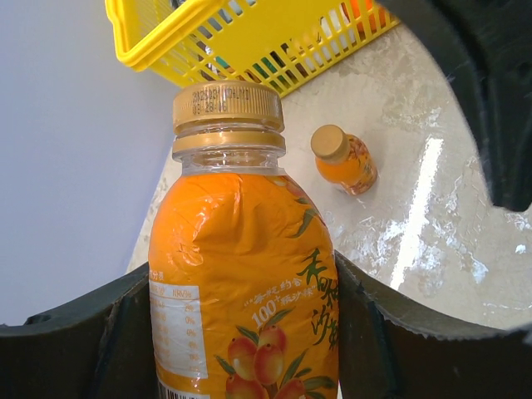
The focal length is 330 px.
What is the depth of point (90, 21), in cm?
50.9
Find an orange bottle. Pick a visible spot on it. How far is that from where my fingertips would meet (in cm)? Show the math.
Where the fingertips would meet: at (253, 255), depth ≈ 14.8 cm
Orange bottle: at (241, 274), depth ≈ 9.2 cm
Forward = object depth − fingertip depth = 9.2 − 14.8 = -5.6 cm
Right of the fingertips ≈ 0.0 cm
Down from the fingertips ≈ -0.4 cm
Straight-line distance = √(forward² + right² + down²) = √((-5.6)² + 0.0² + (-0.4)²) = 5.6 cm
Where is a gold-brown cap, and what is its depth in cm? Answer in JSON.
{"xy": [226, 106], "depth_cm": 9.9}
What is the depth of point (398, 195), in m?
0.424
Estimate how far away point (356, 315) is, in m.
0.097
